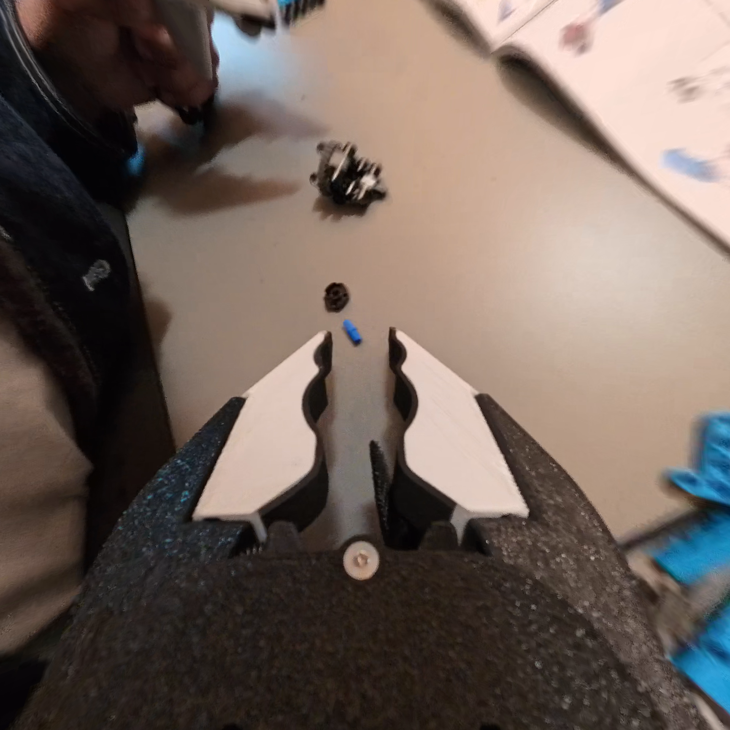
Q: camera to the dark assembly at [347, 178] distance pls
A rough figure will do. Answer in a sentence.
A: It's roughly 0.18 meters from the lens.
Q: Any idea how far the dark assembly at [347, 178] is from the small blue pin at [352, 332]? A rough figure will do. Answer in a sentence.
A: That's roughly 0.09 meters.
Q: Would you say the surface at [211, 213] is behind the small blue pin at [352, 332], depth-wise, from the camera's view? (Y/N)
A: Y
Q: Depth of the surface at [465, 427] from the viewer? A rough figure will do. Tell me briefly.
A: 0.08 meters or so.
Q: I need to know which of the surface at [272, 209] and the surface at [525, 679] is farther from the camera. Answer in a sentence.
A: That's the surface at [272, 209].
